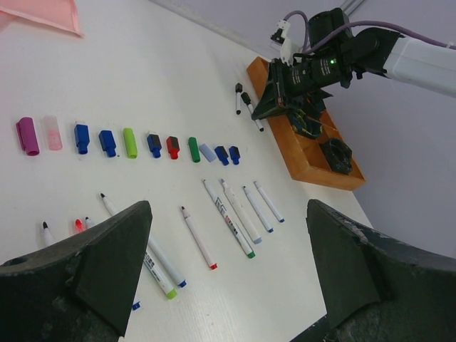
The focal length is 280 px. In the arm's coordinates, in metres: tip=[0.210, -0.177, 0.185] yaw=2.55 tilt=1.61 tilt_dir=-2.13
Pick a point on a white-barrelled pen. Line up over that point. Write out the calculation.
White-barrelled pen: at (212, 265)
Going straight down, the gripper lands at: (111, 296)
Error right in the image ≈ 0.105 m
Error up in the image ≈ 0.056 m
Image right, in the arm's axes = (cos(yaw), sin(yaw)) = (cos(2.55), sin(2.55)) = (-0.830, 0.558)
Image up, in the arm's axes = (-sin(yaw), cos(yaw)) = (-0.558, -0.830)
Move = error right * image right + error up * image up = 0.105 * (-0.830, 0.558) + 0.056 * (-0.558, -0.830) = (-0.118, 0.012) m
New position = tip + move = (0.210, -0.177) + (-0.118, 0.012) = (0.092, -0.165) m
Distance to move = sqrt((-0.118)^2 + 0.012^2) = 0.119 m
Lined up before the move (within 0.02 m)? 0.119 >= 0.02, so no
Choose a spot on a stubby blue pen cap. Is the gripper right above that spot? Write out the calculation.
Stubby blue pen cap: at (107, 139)
Going straight down, the gripper lands at: (111, 296)
Error right in the image ≈ -0.059 m
Error up in the image ≈ 0.166 m
Image right, in the arm's axes = (cos(yaw), sin(yaw)) = (cos(2.55), sin(2.55)) = (-0.830, 0.558)
Image up, in the arm's axes = (-sin(yaw), cos(yaw)) = (-0.558, -0.830)
Move = error right * image right + error up * image up = -0.059 * (-0.830, 0.558) + 0.166 * (-0.558, -0.830) = (-0.044, -0.171) m
New position = tip + move = (0.210, -0.177) + (-0.044, -0.171) = (0.166, -0.348) m
Distance to move = sqrt((-0.044)^2 + (-0.171)^2) = 0.177 m
Lined up (within 0.02 m)? 0.177 >= 0.02, so no
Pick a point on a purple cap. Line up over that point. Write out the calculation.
Purple cap: at (26, 128)
Going straight down, the gripper lands at: (111, 296)
Error right in the image ≈ -0.131 m
Error up in the image ≈ 0.135 m
Image right, in the arm's axes = (cos(yaw), sin(yaw)) = (cos(2.55), sin(2.55)) = (-0.830, 0.558)
Image up, in the arm's axes = (-sin(yaw), cos(yaw)) = (-0.558, -0.830)
Move = error right * image right + error up * image up = -0.131 * (-0.830, 0.558) + 0.135 * (-0.558, -0.830) = (0.033, -0.185) m
New position = tip + move = (0.210, -0.177) + (0.033, -0.185) = (0.243, -0.362) m
Distance to move = sqrt(0.033^2 + (-0.185)^2) = 0.188 m
Lined up before the move (within 0.02 m)? 0.188 >= 0.02, so no
